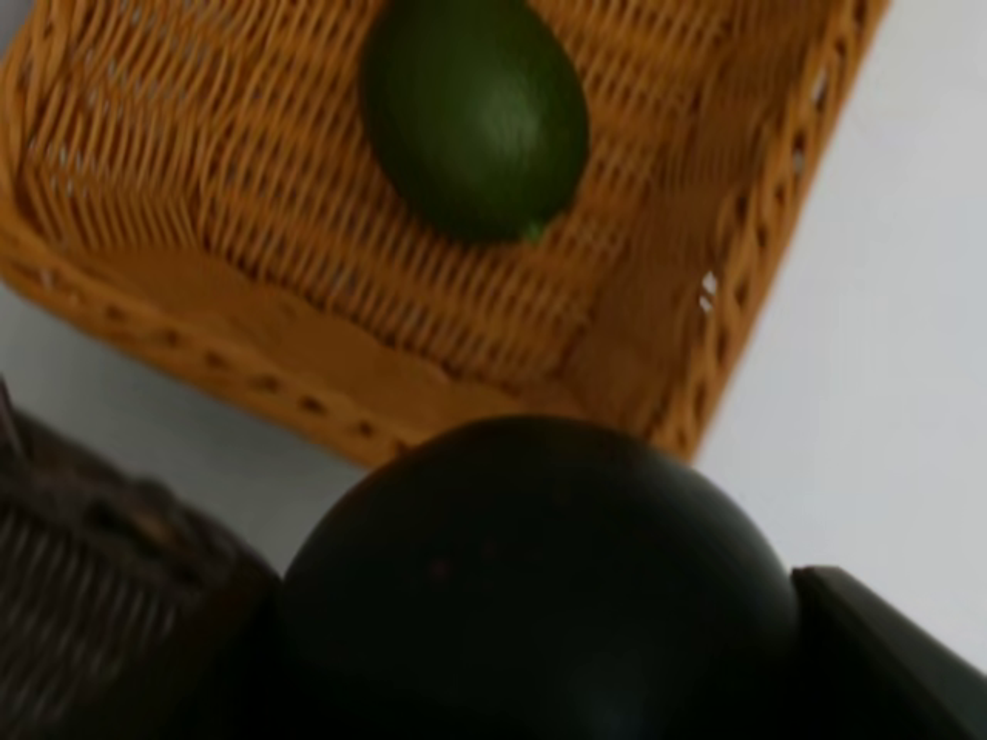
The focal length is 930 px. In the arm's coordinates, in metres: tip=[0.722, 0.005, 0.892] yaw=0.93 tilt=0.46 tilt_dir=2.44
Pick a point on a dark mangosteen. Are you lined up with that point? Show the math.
Dark mangosteen: at (532, 572)
Where the gripper would land: (527, 603)
Offset right in the picture ≈ -0.002 m
Offset up in the picture ≈ 0.011 m
Picture right, in the arm's axes = (cos(yaw), sin(yaw)) = (cos(0.93), sin(0.93)) = (0.598, 0.802)
Picture up, in the arm's axes = (-sin(yaw), cos(yaw)) = (-0.802, 0.598)
Move = offset right × picture right + offset up × picture up = -0.002 × (0.598, 0.802) + 0.011 × (-0.802, 0.598) = (-0.010, 0.005) m
Goal = tip + move = (0.722, 0.005) + (-0.010, 0.005) = (0.712, 0.010) m
Distance to move = √((-0.010)² + 0.005²) = 0.011 m
Lined up (within 0.02 m)? 0.011 < 0.02, so yes
